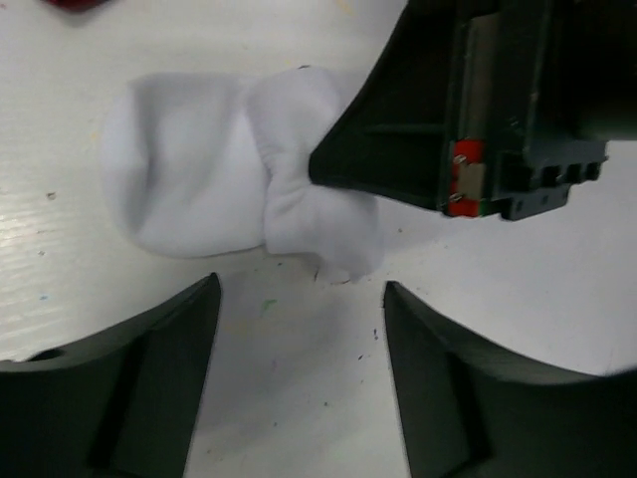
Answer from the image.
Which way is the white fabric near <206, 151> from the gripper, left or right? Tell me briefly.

Left, judging by the image.

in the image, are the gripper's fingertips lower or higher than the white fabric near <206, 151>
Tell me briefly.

In the image, the gripper's fingertips appear lower than the white fabric near <206, 151>.

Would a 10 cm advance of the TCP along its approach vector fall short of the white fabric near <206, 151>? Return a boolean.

false

